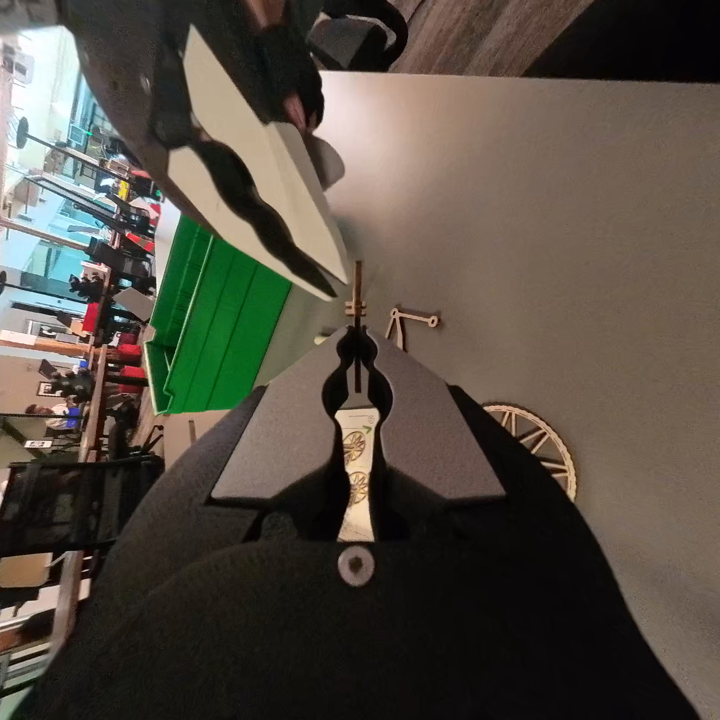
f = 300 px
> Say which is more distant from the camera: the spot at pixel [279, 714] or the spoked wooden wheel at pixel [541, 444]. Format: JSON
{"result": "spoked wooden wheel at pixel [541, 444]"}
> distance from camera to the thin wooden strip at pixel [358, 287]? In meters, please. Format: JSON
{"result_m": 0.14}
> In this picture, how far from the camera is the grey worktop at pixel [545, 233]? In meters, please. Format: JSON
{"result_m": 0.17}
